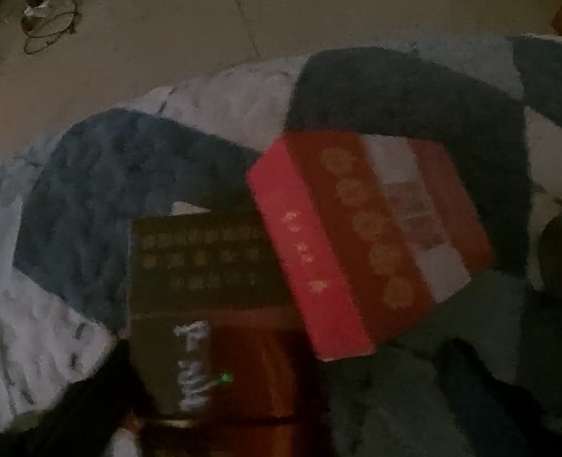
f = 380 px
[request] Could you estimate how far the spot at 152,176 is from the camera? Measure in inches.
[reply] Maybe 7.0 in.
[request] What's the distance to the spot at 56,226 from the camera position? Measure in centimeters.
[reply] I'd estimate 16.8 cm.
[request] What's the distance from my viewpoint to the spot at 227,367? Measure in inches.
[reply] The spot at 227,367 sits about 4.1 in away.
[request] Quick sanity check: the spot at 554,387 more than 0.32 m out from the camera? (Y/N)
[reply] N.
